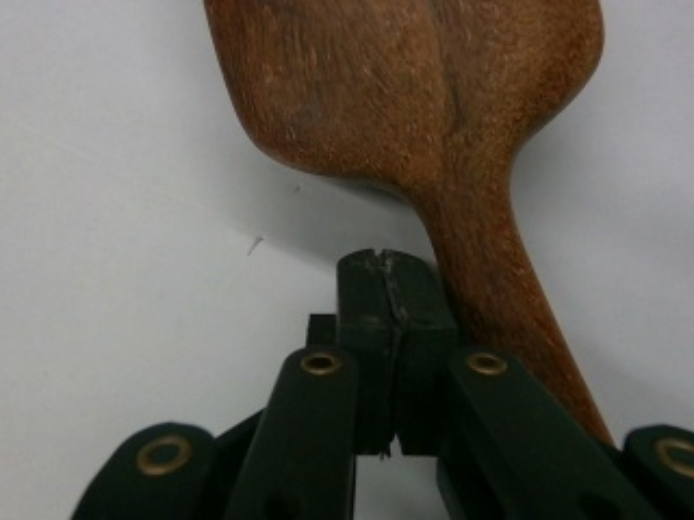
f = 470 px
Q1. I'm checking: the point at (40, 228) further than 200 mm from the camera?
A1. No

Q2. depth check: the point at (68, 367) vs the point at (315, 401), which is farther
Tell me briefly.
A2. The point at (68, 367), I'd say.

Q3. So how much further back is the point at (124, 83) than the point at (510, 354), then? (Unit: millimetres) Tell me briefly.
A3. I'd say 69 mm.

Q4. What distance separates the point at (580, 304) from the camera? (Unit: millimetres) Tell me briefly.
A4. Roughly 111 mm from the viewpoint.

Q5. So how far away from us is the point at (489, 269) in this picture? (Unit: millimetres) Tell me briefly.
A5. Maybe 87 mm.

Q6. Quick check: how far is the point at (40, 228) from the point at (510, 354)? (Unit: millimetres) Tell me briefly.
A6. Looks like 127 mm.

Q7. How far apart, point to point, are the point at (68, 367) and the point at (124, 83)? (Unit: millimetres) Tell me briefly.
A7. About 84 mm, straight-line.

